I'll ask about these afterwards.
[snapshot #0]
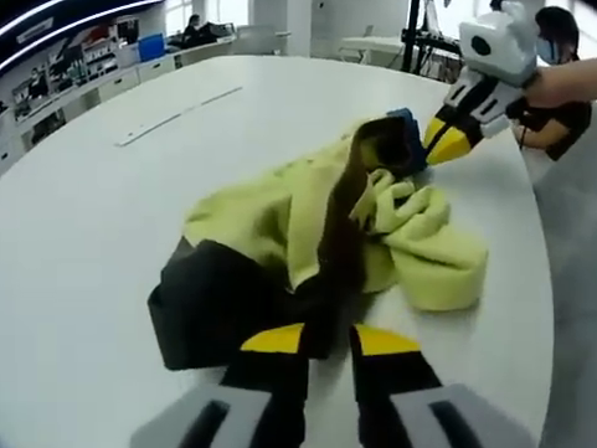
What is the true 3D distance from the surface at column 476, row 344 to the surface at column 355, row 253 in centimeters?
9.9 centimetres
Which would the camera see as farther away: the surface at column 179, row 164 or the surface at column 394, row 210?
the surface at column 179, row 164
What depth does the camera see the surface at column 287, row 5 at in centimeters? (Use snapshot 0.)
293.3 centimetres
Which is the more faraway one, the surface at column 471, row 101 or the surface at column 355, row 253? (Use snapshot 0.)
the surface at column 471, row 101
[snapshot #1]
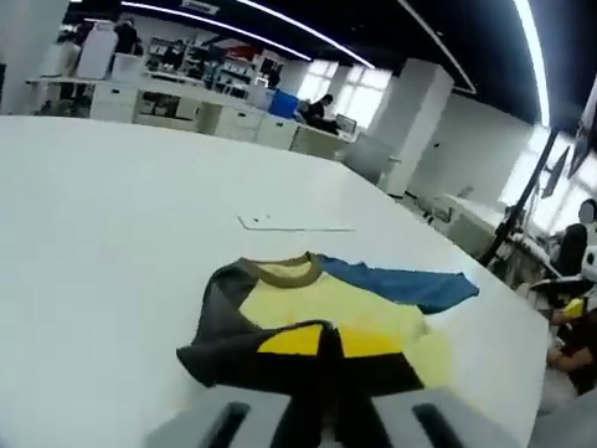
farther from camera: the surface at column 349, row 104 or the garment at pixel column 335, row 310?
the surface at column 349, row 104
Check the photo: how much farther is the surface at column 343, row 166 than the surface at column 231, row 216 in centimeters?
77.6 centimetres
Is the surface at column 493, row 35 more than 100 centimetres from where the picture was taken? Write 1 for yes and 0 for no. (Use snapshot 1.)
1
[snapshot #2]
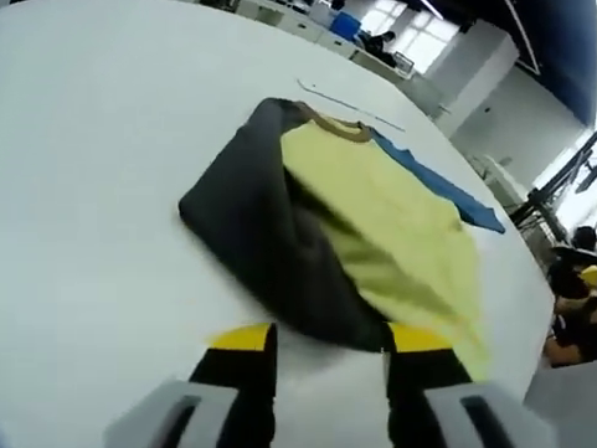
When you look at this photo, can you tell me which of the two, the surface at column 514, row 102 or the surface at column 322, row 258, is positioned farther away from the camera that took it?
the surface at column 514, row 102
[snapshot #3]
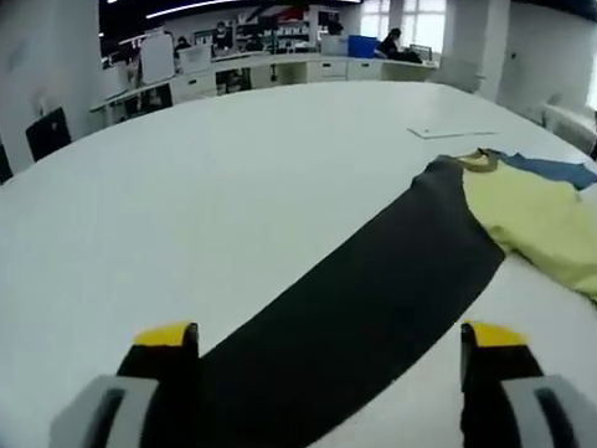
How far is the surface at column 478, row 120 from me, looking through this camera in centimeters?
56.5 centimetres
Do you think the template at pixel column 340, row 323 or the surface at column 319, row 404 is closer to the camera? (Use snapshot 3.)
the surface at column 319, row 404
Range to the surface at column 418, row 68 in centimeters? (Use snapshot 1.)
351.1 centimetres
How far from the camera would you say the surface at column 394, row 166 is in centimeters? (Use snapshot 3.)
36.0 centimetres
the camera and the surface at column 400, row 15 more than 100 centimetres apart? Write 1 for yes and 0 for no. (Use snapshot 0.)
1
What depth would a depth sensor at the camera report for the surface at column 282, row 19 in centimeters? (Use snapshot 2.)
171.4 centimetres
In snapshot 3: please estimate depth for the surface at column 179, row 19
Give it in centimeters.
425.4 centimetres
